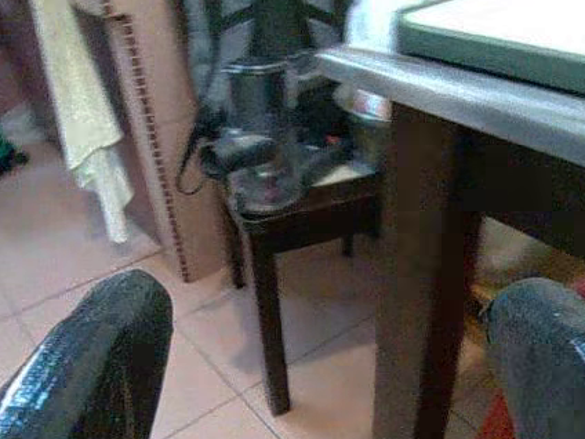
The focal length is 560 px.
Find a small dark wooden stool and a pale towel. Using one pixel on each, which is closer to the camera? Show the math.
Small dark wooden stool: at (340, 209), depth ≈ 82.6 cm
Pale towel: at (88, 129), depth ≈ 121.5 cm
Compare the depths: 82.6 < 121.5
Answer: small dark wooden stool
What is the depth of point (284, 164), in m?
0.78
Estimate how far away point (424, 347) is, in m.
0.52
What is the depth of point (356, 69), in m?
0.39
